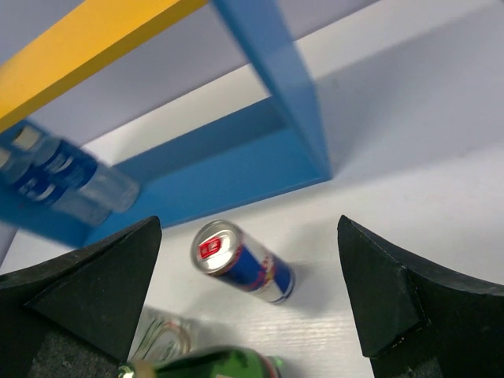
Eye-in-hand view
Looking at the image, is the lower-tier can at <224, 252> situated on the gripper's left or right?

left

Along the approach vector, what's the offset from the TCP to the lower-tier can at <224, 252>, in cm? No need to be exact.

5 cm

